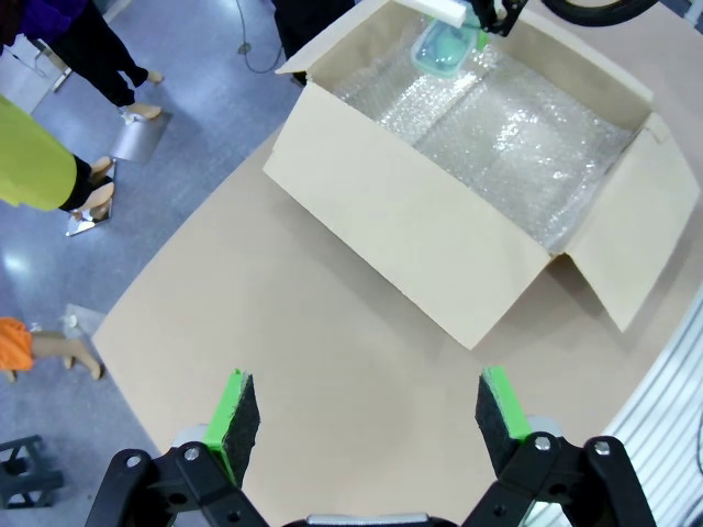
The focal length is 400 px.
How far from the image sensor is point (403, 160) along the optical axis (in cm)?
40.3

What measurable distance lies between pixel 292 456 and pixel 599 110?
60.4 cm

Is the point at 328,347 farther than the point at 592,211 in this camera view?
Yes

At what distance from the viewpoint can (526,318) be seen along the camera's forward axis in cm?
43.1

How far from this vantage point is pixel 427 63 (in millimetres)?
409

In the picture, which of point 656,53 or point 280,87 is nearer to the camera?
point 656,53

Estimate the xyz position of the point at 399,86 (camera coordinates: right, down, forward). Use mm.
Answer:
(69, -262, 524)

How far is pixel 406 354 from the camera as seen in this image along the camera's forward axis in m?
0.447

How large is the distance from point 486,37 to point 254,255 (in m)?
0.402

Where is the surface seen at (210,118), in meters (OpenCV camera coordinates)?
(-0.677, -0.729, 1.740)

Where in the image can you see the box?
(416, 231)

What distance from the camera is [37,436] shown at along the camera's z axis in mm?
1498

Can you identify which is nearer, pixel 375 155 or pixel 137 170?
pixel 375 155

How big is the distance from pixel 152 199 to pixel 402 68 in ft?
5.033

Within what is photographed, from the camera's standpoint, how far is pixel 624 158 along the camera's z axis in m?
0.358

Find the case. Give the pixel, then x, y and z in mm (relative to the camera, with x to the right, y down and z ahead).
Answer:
(438, 46), at (102, -260, 406)

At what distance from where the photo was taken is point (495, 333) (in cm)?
43.4

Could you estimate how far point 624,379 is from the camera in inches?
15.29

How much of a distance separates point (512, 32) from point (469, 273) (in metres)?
0.358
